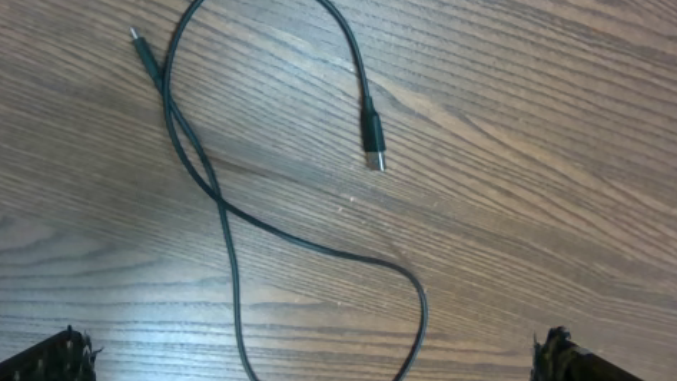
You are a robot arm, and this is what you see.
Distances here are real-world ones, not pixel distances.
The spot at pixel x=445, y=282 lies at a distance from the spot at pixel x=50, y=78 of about 304 millimetres.
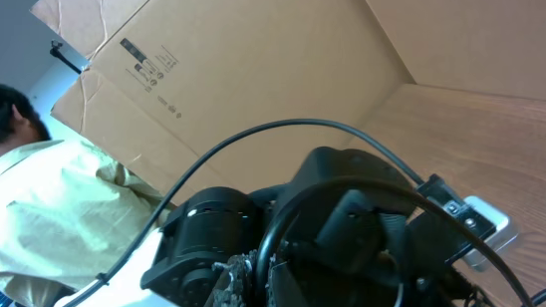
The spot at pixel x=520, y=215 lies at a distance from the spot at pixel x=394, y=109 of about 500 millimetres.
